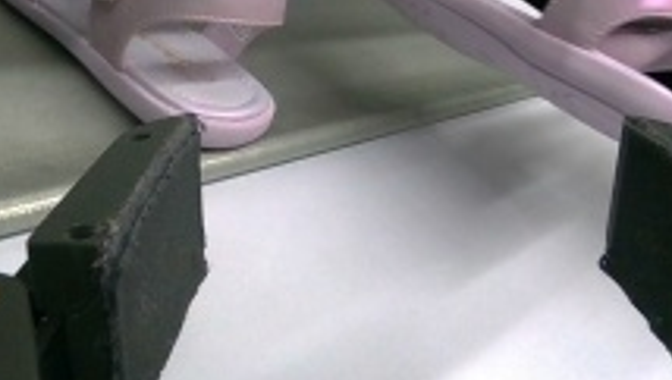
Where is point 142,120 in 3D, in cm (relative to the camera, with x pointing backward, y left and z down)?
(-24.7, 7.0, -2.5)

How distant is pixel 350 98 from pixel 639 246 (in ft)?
0.744

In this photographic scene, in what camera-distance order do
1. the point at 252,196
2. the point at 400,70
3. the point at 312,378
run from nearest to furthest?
1. the point at 312,378
2. the point at 252,196
3. the point at 400,70

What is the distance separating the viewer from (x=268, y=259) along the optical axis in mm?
226

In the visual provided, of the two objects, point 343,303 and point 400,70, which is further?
point 400,70

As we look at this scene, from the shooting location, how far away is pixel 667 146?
9.1 centimetres

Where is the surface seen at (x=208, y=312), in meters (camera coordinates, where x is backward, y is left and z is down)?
(-0.202, 0.036, 0.035)

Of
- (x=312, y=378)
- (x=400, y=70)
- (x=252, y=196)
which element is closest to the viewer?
(x=312, y=378)

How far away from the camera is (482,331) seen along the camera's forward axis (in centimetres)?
24.0

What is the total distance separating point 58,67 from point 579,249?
22.8 cm

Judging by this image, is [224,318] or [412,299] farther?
[412,299]

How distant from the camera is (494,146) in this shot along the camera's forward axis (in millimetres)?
344

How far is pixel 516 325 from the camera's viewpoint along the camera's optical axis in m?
0.249

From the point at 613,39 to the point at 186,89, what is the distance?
15.1 centimetres

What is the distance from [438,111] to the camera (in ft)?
1.120

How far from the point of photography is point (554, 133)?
0.384 metres

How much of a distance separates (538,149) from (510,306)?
13.2 cm

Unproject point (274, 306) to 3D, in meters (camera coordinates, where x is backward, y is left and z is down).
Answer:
(-0.212, 0.018, 0.035)

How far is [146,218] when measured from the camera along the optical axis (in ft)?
0.236

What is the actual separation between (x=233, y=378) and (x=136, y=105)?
0.324ft

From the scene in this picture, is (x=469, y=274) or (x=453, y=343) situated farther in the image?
(x=469, y=274)

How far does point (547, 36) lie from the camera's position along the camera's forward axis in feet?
0.760

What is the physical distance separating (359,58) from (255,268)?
16.7cm
